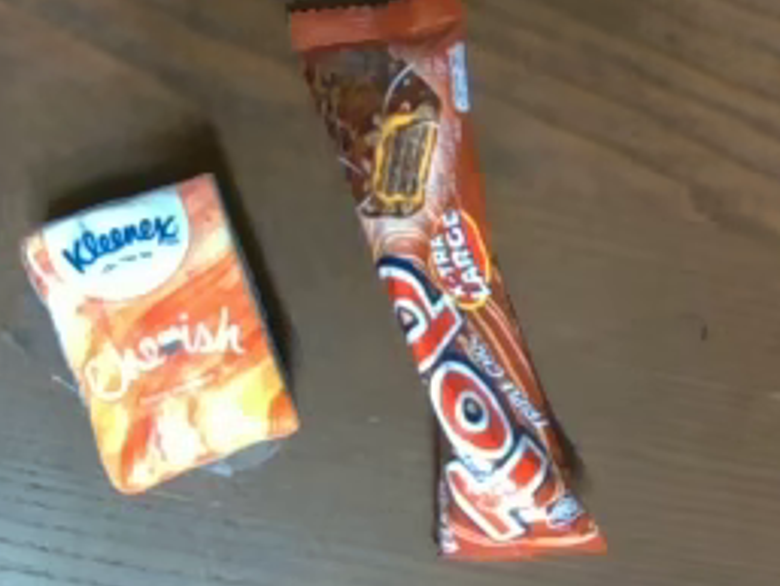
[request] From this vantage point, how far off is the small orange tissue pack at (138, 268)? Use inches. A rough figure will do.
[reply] 10
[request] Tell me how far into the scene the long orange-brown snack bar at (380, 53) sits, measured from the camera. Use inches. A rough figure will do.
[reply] 11
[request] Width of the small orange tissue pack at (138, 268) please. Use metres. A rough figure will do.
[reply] 0.05
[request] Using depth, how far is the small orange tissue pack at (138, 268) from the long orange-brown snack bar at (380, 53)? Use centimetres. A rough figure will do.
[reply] 9
